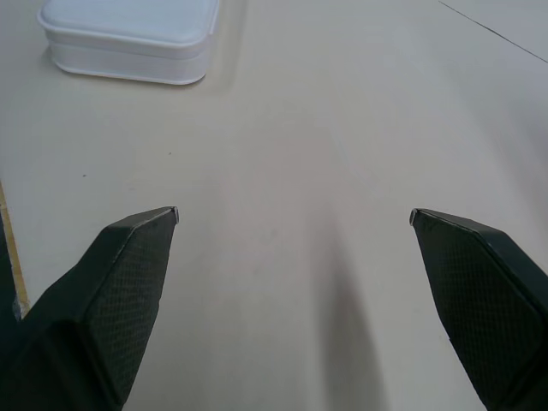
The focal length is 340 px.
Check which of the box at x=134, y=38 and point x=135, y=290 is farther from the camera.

the box at x=134, y=38

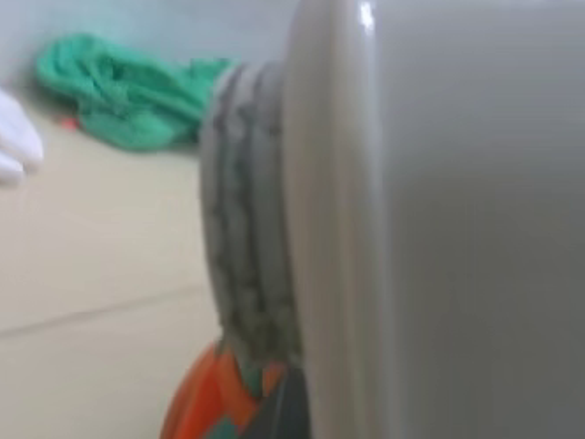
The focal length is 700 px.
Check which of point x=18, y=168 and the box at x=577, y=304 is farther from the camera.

point x=18, y=168

